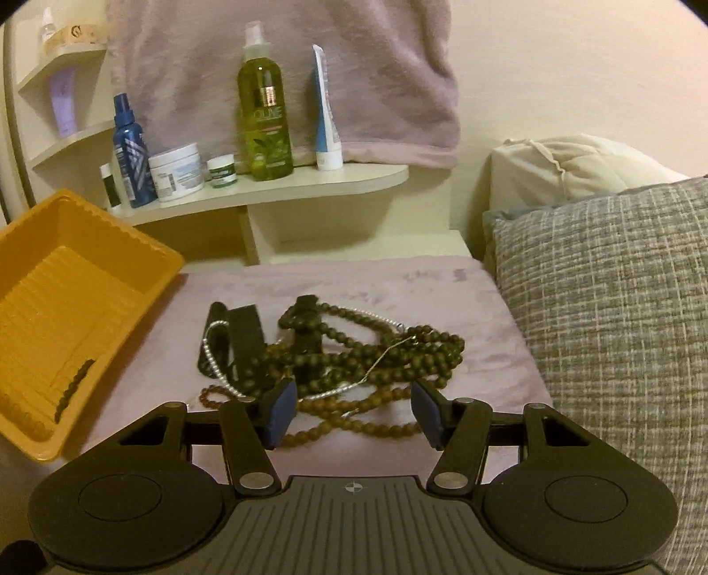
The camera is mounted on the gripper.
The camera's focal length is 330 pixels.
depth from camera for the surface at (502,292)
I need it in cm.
29.0cm.
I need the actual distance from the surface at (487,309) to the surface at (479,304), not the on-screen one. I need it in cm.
1.0cm.
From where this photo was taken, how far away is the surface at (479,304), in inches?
11.0in.
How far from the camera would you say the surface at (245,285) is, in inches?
13.3in.
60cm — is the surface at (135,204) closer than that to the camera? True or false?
True.
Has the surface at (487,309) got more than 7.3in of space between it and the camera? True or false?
True.
